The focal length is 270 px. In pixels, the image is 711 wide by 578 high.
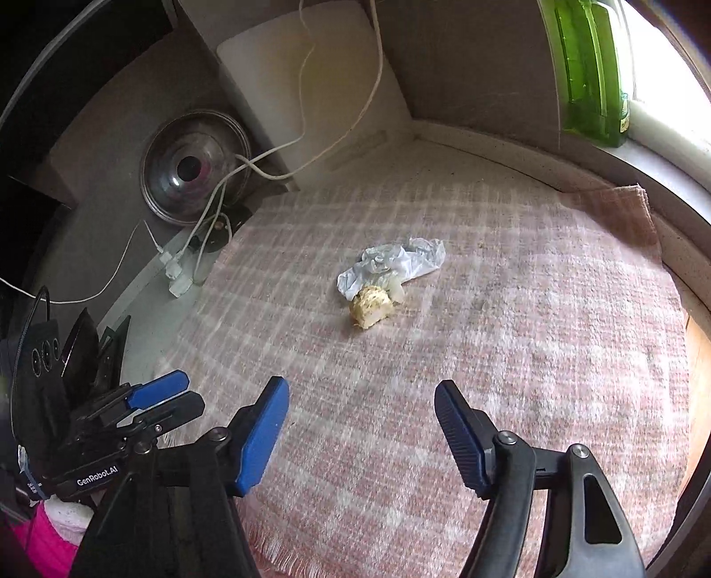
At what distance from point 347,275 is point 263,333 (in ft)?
0.397

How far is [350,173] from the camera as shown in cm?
47.1

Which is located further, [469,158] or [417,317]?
[469,158]

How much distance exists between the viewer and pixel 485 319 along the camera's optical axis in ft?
0.703

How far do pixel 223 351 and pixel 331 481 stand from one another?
0.743 feet

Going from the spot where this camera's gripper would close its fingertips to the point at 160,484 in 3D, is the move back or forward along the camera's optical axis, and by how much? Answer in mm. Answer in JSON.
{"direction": "back", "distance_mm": 74}

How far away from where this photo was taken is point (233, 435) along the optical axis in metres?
0.074

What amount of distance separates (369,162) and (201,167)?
390 mm

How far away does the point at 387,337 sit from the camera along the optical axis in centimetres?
25.1

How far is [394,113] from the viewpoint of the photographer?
451 mm

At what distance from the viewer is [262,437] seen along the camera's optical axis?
0.081m

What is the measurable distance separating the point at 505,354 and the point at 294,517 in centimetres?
21.1

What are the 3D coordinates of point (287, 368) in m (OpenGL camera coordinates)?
(-0.073, -0.063, -0.272)

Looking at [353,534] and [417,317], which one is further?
[417,317]

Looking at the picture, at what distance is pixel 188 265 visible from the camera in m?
0.518

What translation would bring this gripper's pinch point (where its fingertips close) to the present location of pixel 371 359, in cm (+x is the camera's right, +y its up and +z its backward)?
(1.1, -0.9, -11.3)

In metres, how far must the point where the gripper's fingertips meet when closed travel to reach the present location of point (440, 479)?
0.100

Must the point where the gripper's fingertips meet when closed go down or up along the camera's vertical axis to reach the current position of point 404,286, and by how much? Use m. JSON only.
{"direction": "up", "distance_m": 0.059}

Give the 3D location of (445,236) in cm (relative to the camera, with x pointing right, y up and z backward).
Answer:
(10.1, 8.3, -30.0)

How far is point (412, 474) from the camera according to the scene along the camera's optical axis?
16.3 centimetres

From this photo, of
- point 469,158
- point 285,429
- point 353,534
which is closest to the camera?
point 353,534

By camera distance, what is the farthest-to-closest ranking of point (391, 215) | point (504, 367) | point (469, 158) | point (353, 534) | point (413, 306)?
point (469, 158) → point (391, 215) → point (413, 306) → point (504, 367) → point (353, 534)

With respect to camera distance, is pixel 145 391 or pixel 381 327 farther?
pixel 381 327

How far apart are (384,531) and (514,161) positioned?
47.7cm

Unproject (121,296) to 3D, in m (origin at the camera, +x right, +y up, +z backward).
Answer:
(-0.719, 0.034, -0.604)

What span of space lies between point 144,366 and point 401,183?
1.878 ft

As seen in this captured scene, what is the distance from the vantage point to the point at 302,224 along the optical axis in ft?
1.389
